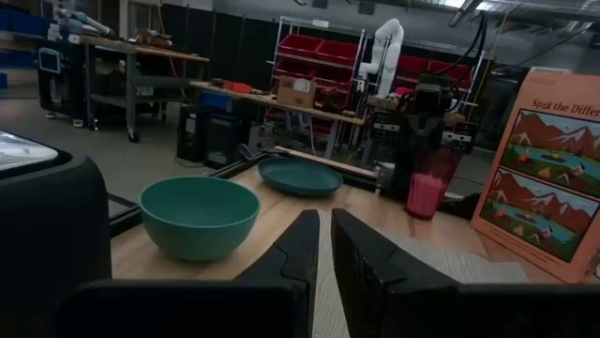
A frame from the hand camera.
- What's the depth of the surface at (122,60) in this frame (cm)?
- 347.1 centimetres
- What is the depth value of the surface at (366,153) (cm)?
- 329.8 centimetres
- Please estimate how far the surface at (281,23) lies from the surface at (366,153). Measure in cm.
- 260.7 centimetres
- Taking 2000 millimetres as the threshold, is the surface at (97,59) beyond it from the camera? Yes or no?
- yes
